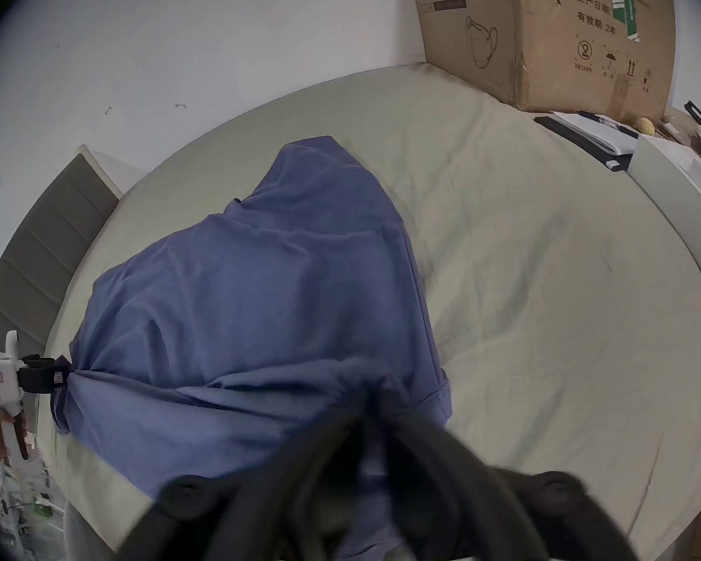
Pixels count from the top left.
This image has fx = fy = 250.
camera distance the spot at (444, 194) minus the spot at (463, 322) = 6.8 cm
the spot at (444, 194) to the spot at (507, 457) dist = 21.7 cm
the spot at (507, 457) observed depth = 10.0 cm
Euclidean distance the spot at (463, 322) to the spot at (262, 405) = 14.2 cm
direct distance the spot at (446, 273)–the spot at (172, 204) = 52.0 cm
depth of the spot at (262, 405) = 14.6 cm
